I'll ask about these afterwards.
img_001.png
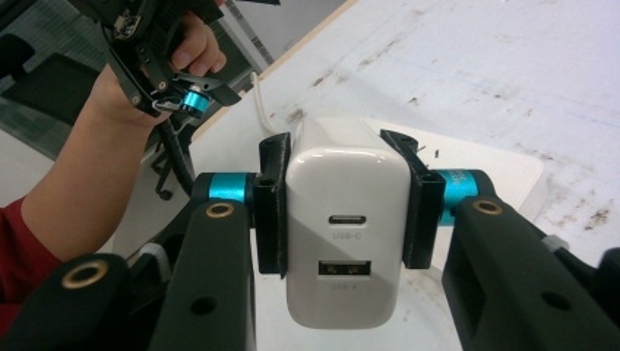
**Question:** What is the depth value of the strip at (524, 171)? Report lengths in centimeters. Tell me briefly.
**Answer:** Roughly 18.0 cm from the viewpoint.

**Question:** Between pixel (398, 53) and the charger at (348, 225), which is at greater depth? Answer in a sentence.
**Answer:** It's pixel (398, 53).

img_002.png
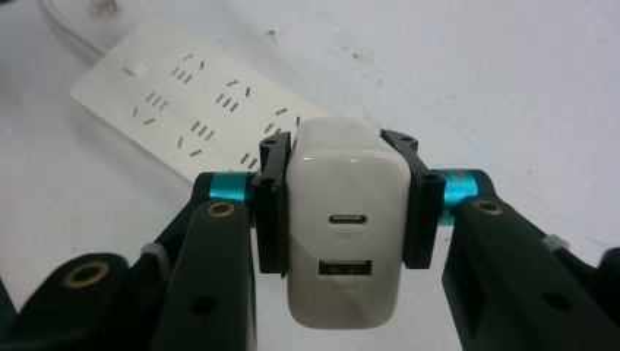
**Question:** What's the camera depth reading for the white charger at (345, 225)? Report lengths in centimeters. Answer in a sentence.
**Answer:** That's 8.0 cm.

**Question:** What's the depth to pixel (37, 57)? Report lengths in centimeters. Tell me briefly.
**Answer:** 27.2 cm.

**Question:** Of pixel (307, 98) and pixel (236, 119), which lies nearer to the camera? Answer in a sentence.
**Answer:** Pixel (236, 119) is closer to the camera.

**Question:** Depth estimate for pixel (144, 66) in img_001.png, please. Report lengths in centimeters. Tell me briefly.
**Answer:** Maybe 22.0 cm.

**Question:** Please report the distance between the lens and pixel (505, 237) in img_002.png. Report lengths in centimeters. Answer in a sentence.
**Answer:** Pixel (505, 237) in img_002.png sits about 6.4 cm away.

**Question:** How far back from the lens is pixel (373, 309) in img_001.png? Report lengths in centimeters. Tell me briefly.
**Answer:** Around 9.2 cm.

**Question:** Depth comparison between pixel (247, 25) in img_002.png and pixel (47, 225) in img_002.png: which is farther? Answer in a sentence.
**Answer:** Pixel (247, 25) in img_002.png is the more distant one.

